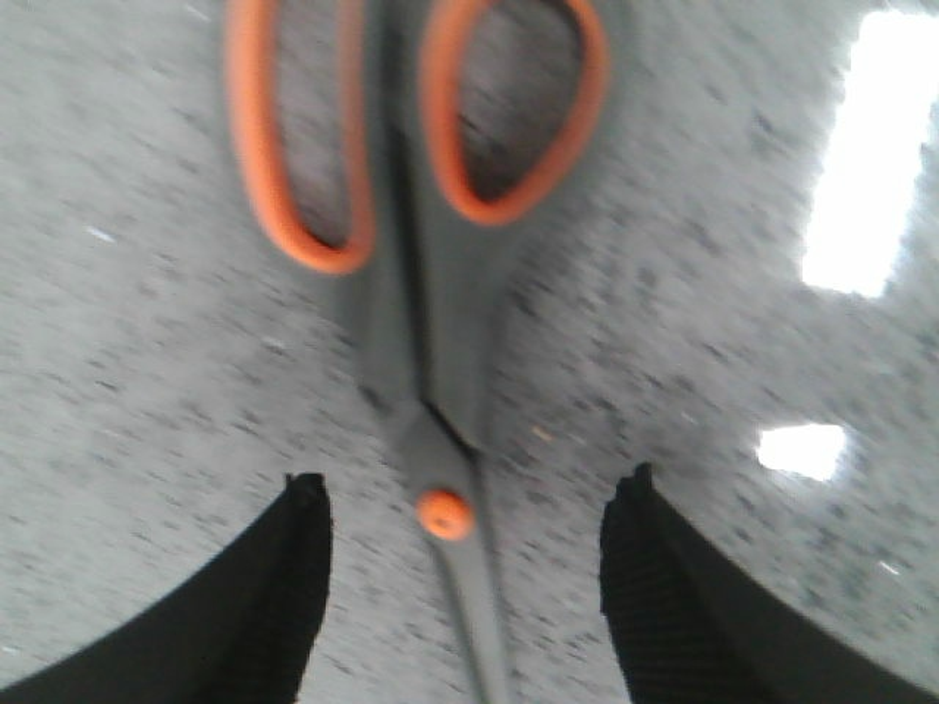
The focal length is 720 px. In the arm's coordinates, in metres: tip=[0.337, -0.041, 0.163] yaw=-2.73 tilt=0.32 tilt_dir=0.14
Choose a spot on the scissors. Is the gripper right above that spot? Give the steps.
Scissors: pixel (415, 277)
Where the gripper would land: (526, 426)
Error right in the picture ≈ -0.024 m
Error up in the picture ≈ 0.031 m
Picture right, in the arm's axes = (cos(yaw), sin(yaw)) = (cos(-2.73), sin(-2.73)) = (-0.916, -0.400)
Picture up, in the arm's axes = (-sin(yaw), cos(yaw)) = (0.400, -0.916)
Move = error right × picture right + error up × picture up = -0.024 × (-0.916, -0.400) + 0.031 × (0.400, -0.916) = (0.034, -0.019) m
New position = tip + move = (0.337, -0.041) + (0.034, -0.019) = (0.371, -0.060) m
Length of the move = √(0.034² + (-0.019)²) = 0.039 m
Lined up (within 0.02 m)? 0.039 ≥ 0.02, so no
